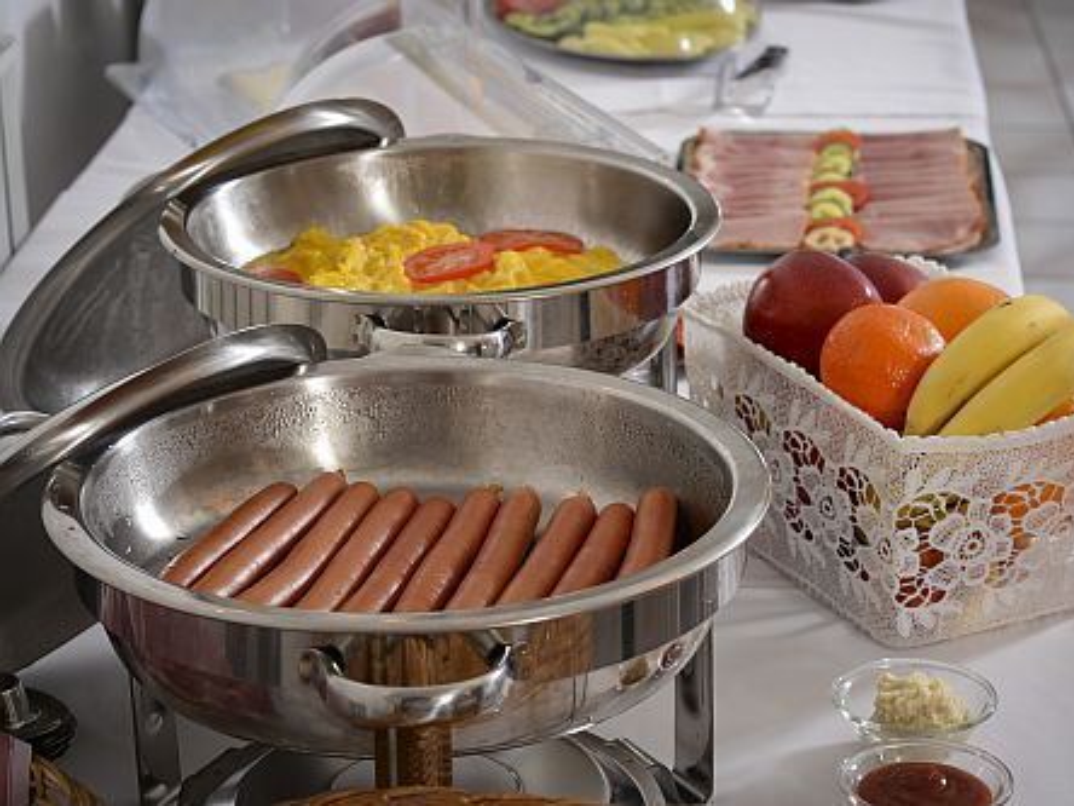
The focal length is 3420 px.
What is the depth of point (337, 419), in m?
1.927
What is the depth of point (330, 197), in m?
2.340
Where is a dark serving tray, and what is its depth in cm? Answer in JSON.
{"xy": [980, 190], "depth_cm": 287.7}
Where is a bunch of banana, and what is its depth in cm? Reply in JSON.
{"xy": [1014, 369], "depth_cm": 199.5}
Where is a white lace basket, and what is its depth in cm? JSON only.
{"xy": [922, 492], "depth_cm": 196.7}
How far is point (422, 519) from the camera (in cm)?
182.1
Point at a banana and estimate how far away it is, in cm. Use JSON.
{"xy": [1043, 376], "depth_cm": 198.7}
